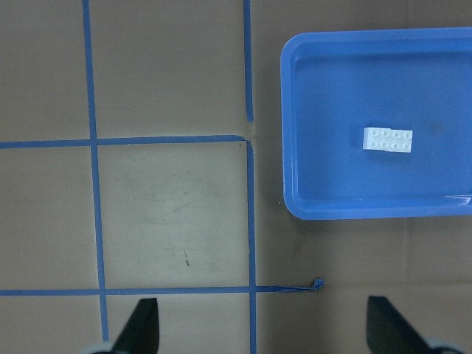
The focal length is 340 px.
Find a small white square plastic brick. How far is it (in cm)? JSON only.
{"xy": [386, 139], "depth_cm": 49.8}
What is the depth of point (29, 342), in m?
0.56
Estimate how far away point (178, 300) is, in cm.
54.8
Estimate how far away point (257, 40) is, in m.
0.51
